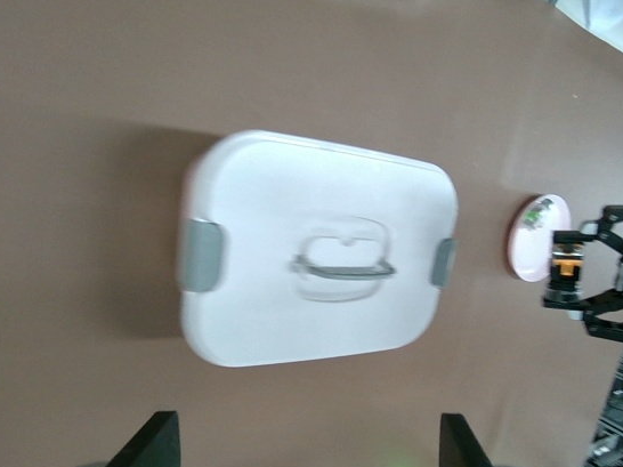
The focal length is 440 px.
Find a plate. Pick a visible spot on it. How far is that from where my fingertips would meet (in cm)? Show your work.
Where the fingertips would meet: at (309, 437), depth ~ 16.4 cm
Plate: at (544, 214), depth ~ 88.8 cm
Forward = object depth - fingertip depth = 88.8 - 16.4 = 72.4 cm
Right of the fingertips ~ 43.0 cm
Down from the fingertips ~ -17.5 cm
Distance = sqrt(forward**2 + right**2 + down**2) = sqrt(72.4**2 + 43.0**2 + (-17.5)**2) = 86.0 cm
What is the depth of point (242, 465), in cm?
68.2
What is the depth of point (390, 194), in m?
0.496
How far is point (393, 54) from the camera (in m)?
0.621
